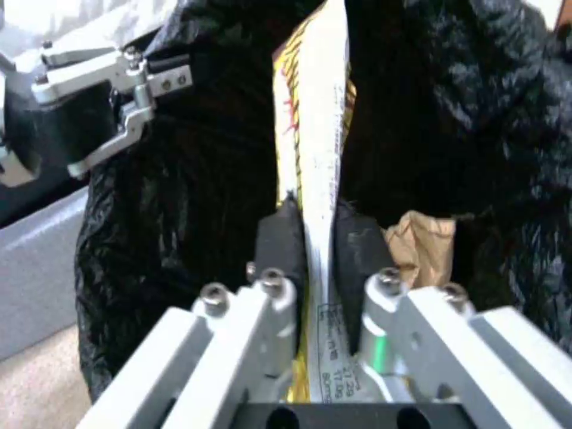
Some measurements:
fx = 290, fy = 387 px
### For this image, determine the depth of the wrapper at (x=311, y=120). Answer in centimetres.
12.1 cm

### depth of the surface at (x=48, y=94)
Answer in centimetres.
15.5 cm

### the depth at the surface at (x=99, y=204) (centimetres)?
21.5 cm

### Report the depth value at the surface at (x=334, y=218). Answer in centimetres.
11.7 cm

### How far is the surface at (x=36, y=117) from where the picture was taken (centimetres)?
15.8 cm

### In this picture, how far from the camera is the surface at (x=77, y=87) (centimetres)?
16.4 cm

### Which is farther out, the surface at (x=71, y=90) or the surface at (x=280, y=250)?
the surface at (x=71, y=90)

